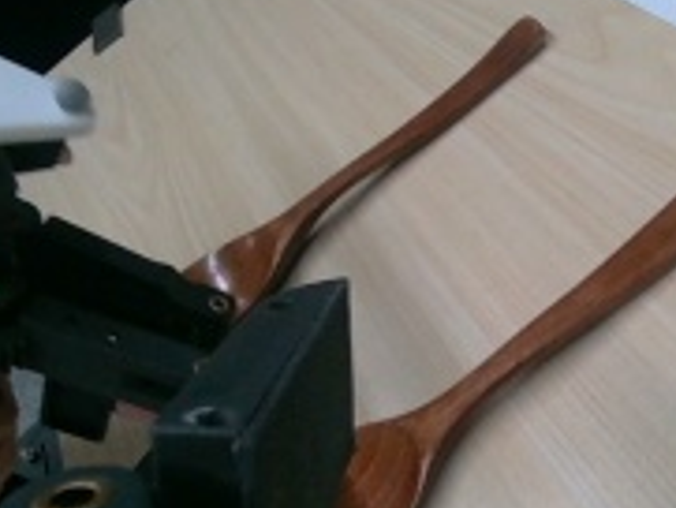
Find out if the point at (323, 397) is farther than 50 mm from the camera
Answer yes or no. yes
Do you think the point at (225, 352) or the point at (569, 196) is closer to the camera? That would be the point at (225, 352).
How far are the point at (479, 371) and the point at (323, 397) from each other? It comes to 122 mm.
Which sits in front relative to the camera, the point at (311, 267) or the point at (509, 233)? The point at (509, 233) is closer.
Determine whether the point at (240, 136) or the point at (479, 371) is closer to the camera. The point at (479, 371) is in front.
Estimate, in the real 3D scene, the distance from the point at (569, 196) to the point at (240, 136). It comes to 176 mm.
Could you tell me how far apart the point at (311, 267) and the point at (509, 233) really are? They're about 78 mm apart.
